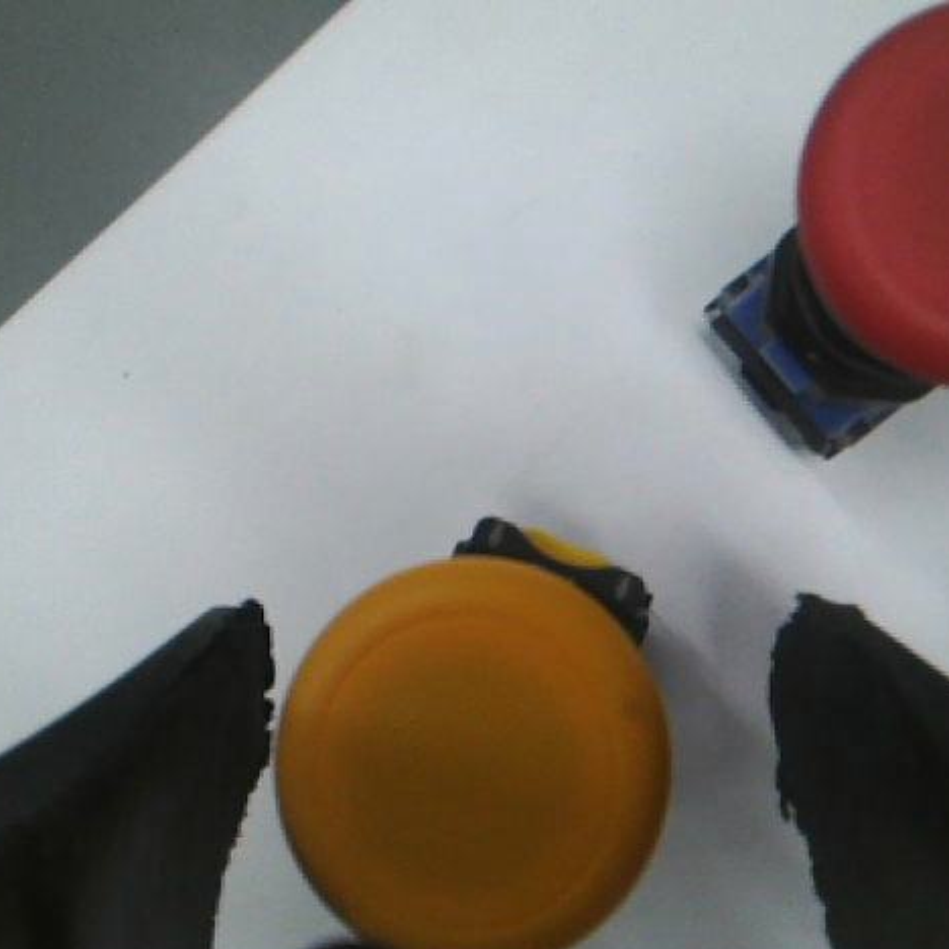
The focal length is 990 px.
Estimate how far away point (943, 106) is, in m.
0.095
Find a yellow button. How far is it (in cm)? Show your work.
Position in the image: (471, 751)
Endpoints: (276, 762), (668, 762)
Size in the image = 668 - 276 = 392 px
Real size ~ 3.8 cm
Distance = focal length * real size / size in the image = 990 * 3.8 / 392 = 9.6 cm
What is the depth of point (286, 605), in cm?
17.3
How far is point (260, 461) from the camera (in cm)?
17.6
